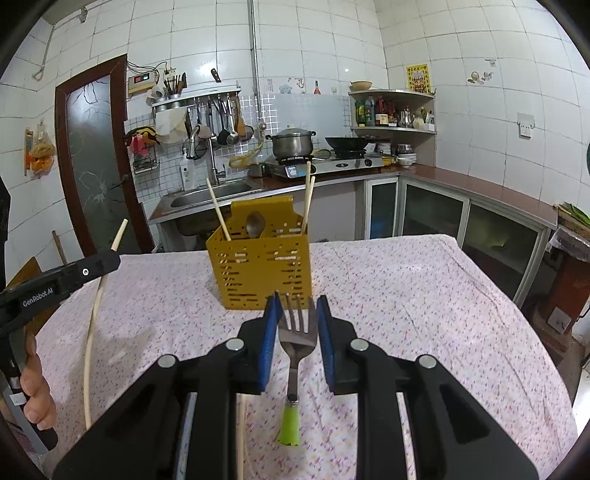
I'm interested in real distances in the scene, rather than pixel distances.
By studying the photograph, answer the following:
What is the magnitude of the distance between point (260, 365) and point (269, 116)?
5.489ft

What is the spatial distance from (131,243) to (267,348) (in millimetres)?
1771

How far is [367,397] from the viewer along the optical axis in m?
0.050

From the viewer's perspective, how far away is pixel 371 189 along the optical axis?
1.337 metres

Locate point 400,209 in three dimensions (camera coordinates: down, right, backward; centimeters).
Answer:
(-23.3, 73.6, -146.1)

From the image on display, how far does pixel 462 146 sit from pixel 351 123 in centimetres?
97.4

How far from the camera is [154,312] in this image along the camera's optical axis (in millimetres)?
359

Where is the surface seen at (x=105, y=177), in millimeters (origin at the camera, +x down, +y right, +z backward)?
(-450, -1317, -1111)

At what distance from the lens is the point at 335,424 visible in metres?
0.181

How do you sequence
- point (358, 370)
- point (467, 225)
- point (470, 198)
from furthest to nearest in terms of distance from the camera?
point (467, 225), point (470, 198), point (358, 370)

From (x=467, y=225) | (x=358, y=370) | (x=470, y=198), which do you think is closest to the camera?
(x=358, y=370)

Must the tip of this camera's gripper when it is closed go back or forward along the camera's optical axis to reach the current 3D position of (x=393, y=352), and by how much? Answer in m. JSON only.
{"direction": "forward", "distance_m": 0.126}

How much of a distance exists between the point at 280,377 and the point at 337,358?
218mm

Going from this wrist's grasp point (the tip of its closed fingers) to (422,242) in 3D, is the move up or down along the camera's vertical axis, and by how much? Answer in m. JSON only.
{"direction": "up", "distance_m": 0.036}

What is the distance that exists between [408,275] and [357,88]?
1.782 m

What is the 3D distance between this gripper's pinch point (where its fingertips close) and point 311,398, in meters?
0.166

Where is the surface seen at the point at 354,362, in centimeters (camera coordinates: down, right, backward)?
(4.2, 2.1, -7.0)

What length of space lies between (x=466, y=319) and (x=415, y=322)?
0.094m

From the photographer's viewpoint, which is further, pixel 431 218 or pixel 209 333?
pixel 431 218

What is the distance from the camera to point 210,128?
1226 mm

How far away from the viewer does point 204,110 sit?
1.214 meters

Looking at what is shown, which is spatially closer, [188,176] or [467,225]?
[467,225]

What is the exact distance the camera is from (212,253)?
324 mm

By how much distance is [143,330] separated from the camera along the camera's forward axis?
0.315 meters

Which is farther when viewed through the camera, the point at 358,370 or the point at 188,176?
the point at 188,176

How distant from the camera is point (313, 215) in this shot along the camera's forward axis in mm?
1308

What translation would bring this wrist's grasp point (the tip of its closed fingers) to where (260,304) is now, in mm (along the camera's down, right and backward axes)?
(64, -59, -229)
